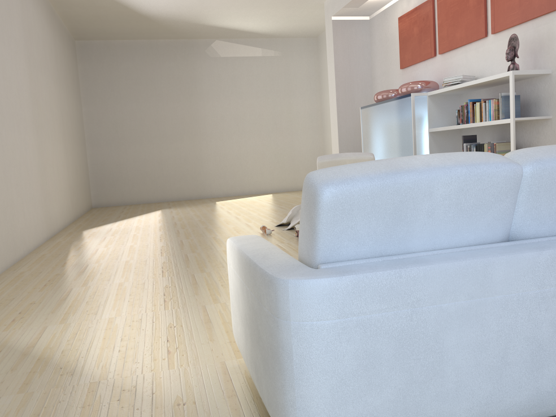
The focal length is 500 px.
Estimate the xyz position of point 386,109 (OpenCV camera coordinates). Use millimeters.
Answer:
(1543, -1406, 7146)

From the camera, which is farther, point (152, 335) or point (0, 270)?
point (0, 270)

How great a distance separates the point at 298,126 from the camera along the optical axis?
469 inches

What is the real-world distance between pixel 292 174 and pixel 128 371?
9.99 m

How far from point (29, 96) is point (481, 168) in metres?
6.04

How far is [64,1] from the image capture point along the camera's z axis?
8.07 m

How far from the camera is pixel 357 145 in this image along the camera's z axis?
9111 millimetres

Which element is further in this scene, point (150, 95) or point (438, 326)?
point (150, 95)

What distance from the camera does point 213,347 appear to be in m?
2.37

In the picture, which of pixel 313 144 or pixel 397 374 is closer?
pixel 397 374

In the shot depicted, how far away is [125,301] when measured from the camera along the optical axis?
3.28 m

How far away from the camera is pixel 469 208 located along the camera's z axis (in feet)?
4.77

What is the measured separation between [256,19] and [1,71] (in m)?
5.92

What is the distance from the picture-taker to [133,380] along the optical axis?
207cm

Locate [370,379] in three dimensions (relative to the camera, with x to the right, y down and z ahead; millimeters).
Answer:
(242, 447, 1315)

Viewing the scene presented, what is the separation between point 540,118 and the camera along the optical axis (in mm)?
5057

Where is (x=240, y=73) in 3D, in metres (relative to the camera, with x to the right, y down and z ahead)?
(-0.86, -3.11, 11.49)

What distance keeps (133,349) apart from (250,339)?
98cm

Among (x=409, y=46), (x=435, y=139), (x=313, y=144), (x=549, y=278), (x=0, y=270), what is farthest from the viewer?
(x=313, y=144)

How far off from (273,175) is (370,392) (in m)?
10.6

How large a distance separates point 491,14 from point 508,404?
5.47m

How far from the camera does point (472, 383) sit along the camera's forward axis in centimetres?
139

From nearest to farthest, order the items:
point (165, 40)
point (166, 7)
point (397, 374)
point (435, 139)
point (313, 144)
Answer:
point (397, 374), point (435, 139), point (166, 7), point (165, 40), point (313, 144)
